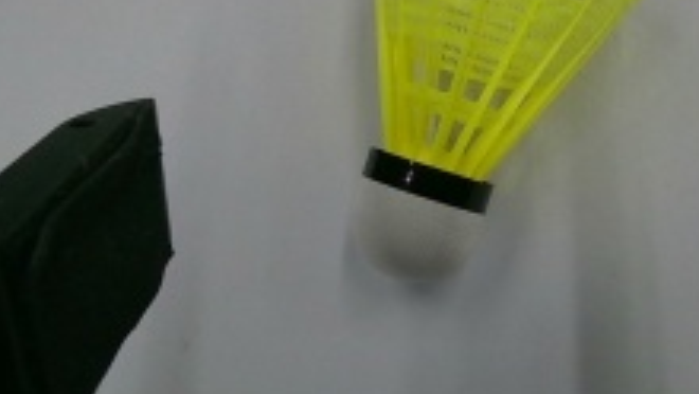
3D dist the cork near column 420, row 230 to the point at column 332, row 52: 2.5 in.
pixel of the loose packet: Not found.
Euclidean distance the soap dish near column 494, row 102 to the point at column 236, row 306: No soap dish in this image.
